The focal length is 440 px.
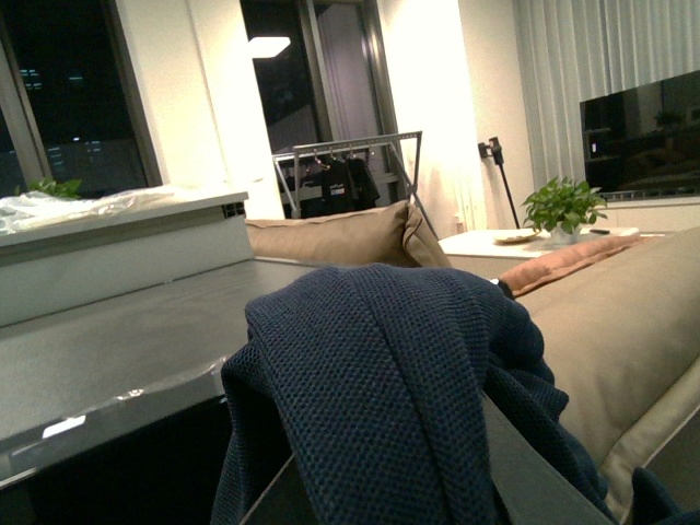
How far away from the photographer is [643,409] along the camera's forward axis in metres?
0.486

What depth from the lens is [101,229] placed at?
619 mm

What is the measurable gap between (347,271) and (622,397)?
1.691 feet

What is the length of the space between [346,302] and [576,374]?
19.07 inches

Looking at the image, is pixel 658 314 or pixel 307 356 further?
pixel 658 314

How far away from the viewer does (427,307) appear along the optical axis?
2.86 inches

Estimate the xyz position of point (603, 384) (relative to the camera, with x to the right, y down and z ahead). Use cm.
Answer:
(27.8, 12.6, 47.3)

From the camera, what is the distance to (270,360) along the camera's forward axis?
6.7 centimetres

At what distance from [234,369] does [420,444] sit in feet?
0.121

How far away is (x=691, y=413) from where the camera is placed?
1.629ft

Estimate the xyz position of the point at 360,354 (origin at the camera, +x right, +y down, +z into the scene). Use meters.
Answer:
(0.002, 0.013, 0.065)

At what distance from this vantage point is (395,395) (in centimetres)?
6.2

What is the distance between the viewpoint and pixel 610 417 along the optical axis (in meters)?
0.451

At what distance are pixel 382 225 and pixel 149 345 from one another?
49.2cm

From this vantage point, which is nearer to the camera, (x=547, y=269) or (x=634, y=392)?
(x=634, y=392)

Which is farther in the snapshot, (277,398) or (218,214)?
(218,214)

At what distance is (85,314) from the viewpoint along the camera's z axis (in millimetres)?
538

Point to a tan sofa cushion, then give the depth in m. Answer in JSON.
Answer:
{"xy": [350, 236], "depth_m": 0.802}
